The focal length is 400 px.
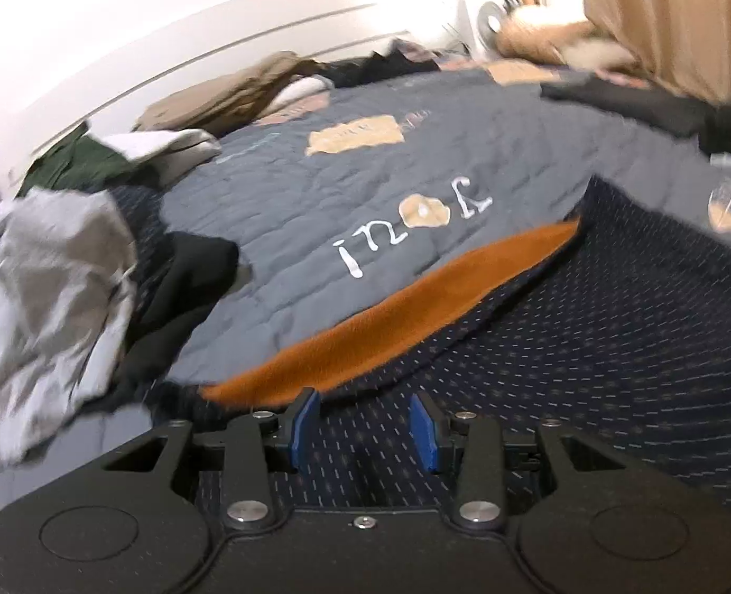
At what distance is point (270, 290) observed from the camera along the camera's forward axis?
37.5 centimetres

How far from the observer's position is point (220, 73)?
1.28 meters

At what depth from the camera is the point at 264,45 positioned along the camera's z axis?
4.257 ft

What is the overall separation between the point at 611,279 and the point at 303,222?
1.138 ft

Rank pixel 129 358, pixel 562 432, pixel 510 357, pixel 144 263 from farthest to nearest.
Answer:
pixel 144 263 → pixel 129 358 → pixel 510 357 → pixel 562 432

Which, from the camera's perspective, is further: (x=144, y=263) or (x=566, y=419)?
(x=144, y=263)

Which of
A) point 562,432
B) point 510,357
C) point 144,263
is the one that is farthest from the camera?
point 144,263

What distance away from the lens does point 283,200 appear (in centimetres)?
54.7

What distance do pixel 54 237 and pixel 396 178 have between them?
1.348 ft

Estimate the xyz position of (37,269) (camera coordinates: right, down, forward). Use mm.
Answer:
(-287, -25, 257)

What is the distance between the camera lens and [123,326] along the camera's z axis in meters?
0.33

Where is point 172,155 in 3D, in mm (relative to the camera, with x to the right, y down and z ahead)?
(-475, -349, 845)

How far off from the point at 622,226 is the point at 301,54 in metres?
1.50

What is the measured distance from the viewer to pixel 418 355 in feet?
0.77

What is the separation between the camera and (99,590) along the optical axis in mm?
33

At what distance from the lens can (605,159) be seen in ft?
1.37

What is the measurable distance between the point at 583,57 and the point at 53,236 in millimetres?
1589

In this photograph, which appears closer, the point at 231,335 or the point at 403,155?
the point at 231,335

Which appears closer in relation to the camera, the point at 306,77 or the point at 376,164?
the point at 376,164

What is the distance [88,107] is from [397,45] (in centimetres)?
129.9

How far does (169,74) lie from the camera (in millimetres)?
1196

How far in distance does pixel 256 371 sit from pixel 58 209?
10.50 inches

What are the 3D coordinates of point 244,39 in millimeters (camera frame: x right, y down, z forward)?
(-470, -1008, 1256)
